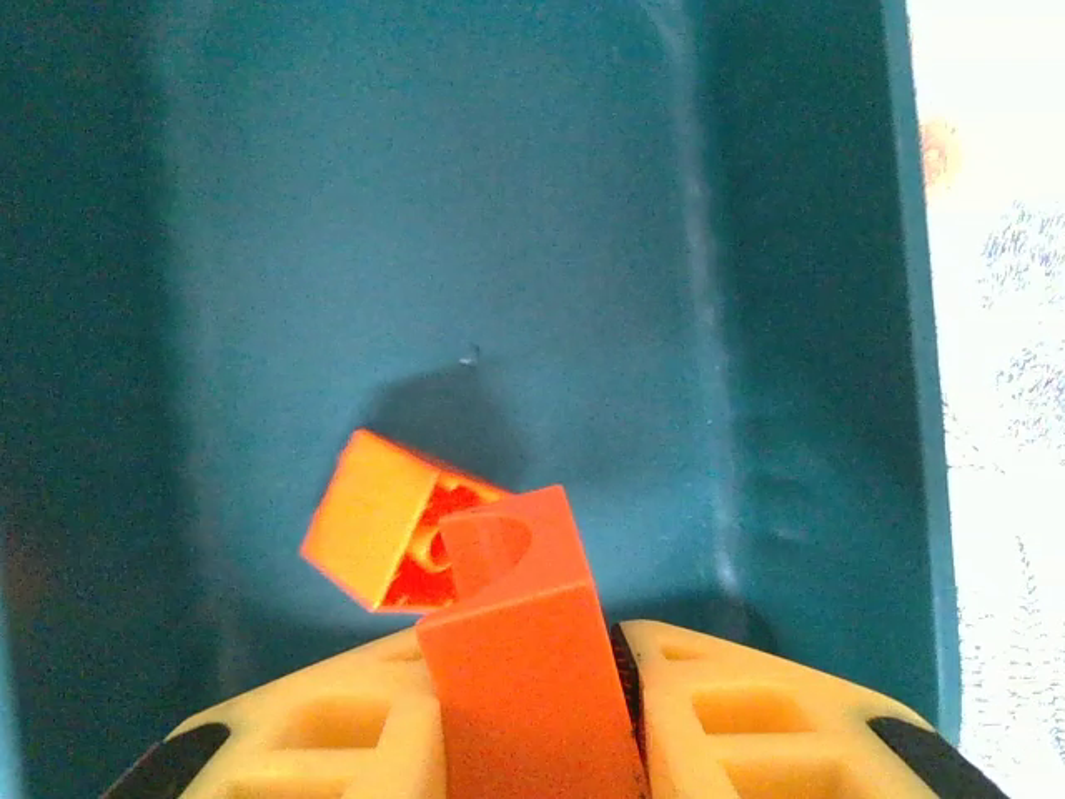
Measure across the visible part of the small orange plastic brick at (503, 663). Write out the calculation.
Real span ≈ 1.8 cm
Opposite edges: (433, 679), (608, 640)
Apparent span = √((608 − 433)² + (679 − 640)²) = 179 px
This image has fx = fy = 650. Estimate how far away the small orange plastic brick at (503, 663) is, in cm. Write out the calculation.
Distance = focal length × real span / apparent span = 650 × 1.8 / 179 = 6.5 cm
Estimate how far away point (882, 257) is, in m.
0.127
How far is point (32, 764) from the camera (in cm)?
10.0
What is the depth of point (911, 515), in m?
0.126
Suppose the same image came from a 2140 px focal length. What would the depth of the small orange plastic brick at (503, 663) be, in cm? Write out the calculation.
Distance = focal length × real span / apparent span = 2140 × 1.8 / 179 = 21.5 cm
